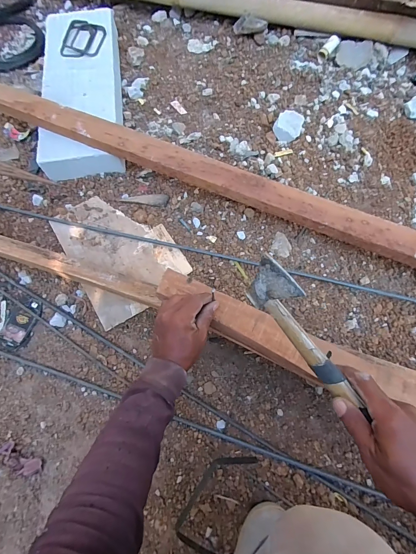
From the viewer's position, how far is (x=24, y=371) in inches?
23.94

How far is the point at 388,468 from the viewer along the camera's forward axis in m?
0.262

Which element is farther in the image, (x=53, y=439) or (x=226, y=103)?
(x=226, y=103)

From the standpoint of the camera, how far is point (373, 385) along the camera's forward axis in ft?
1.002

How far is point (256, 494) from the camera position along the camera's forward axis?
50.5 centimetres

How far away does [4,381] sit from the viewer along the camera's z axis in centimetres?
60.4

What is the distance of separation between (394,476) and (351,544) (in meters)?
0.092

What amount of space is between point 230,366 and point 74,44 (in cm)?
96.0

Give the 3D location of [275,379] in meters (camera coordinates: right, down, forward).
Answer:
(0.137, 0.209, 0.583)

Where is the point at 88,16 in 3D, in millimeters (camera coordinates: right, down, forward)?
(-351, -765, 870)

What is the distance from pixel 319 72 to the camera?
33.59 inches

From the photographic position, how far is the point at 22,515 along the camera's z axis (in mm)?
516

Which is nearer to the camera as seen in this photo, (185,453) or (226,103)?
(185,453)

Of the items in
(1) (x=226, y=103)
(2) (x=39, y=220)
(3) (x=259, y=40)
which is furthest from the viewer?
(3) (x=259, y=40)

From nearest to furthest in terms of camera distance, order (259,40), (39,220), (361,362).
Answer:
(361,362) → (39,220) → (259,40)

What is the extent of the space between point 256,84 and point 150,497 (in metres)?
1.055

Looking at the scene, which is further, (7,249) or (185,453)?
(7,249)

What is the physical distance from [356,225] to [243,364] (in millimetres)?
363

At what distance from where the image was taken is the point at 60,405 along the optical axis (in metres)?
0.580

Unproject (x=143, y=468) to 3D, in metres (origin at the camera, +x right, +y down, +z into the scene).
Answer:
(-0.075, 0.222, 0.331)

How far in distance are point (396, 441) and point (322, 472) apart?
32.1cm

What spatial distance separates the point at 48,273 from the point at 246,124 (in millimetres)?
651

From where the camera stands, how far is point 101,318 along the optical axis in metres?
0.637
